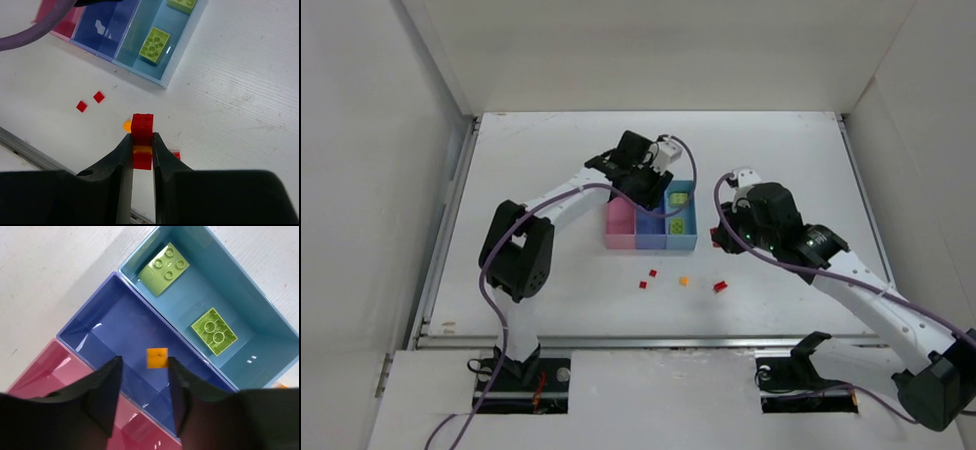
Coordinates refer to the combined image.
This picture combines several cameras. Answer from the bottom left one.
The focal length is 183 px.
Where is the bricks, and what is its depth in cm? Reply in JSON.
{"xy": [164, 268], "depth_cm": 19.0}
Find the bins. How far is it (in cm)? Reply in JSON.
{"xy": [100, 315], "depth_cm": 21.2}
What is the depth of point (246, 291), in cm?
16.8
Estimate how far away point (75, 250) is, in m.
0.21
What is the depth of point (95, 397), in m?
0.08
